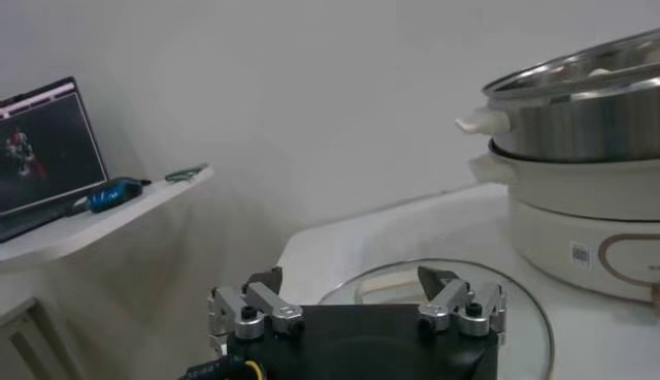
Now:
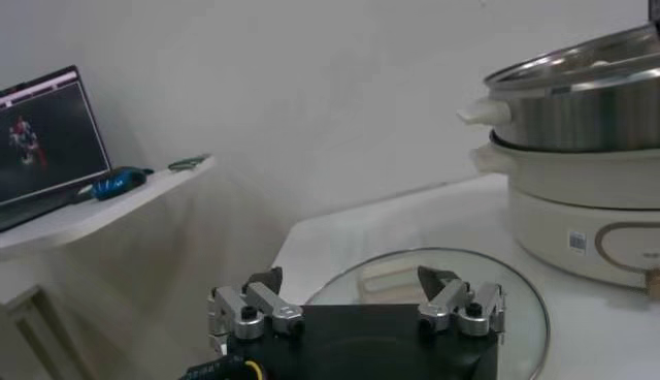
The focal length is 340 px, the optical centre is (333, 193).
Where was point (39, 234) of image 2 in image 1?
[30, 249]
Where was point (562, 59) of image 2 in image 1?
[561, 67]
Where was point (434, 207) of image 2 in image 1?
[434, 216]
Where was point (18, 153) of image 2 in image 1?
[15, 164]
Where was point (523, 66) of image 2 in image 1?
[522, 74]
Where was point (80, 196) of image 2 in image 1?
[75, 208]
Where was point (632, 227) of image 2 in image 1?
[637, 239]
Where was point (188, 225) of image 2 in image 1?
[186, 236]
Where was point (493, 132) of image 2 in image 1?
[492, 142]
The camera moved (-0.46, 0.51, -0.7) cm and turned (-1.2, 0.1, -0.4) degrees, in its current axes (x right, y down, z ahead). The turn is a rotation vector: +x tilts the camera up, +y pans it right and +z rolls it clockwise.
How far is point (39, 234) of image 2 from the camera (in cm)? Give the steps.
Match in image 1: (30, 249)
Lens distortion: small
Without the rotation = (30, 249) rotated by (1.2, -0.1, 0.4) degrees = (30, 240)
Shift in x = 30 - 39 = -9 px, too small to triangulate
Estimated depth ≈ 37.7 cm
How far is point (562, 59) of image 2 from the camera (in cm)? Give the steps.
Match in image 1: (561, 67)
Lens distortion: small
Without the rotation = (561, 67) rotated by (1.2, -0.1, 0.4) degrees = (563, 61)
Shift in y = 61 - 59 = 2 px, too small to triangulate
Estimated depth ≈ 47.6 cm
